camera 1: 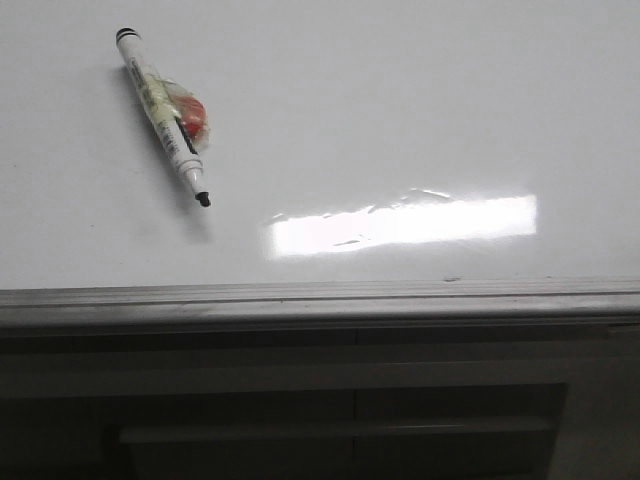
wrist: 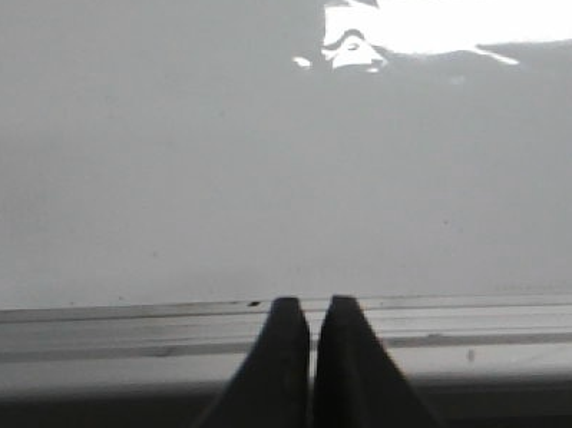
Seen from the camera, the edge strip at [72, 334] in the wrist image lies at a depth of 6.4 inches.
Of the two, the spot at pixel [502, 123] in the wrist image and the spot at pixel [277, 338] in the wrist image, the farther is the spot at pixel [502, 123] in the wrist image.
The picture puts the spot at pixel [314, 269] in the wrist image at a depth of 6.5 inches.
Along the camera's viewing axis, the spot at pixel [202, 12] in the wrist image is 6.9 inches out.
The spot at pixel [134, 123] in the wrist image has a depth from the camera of 6.7 inches.
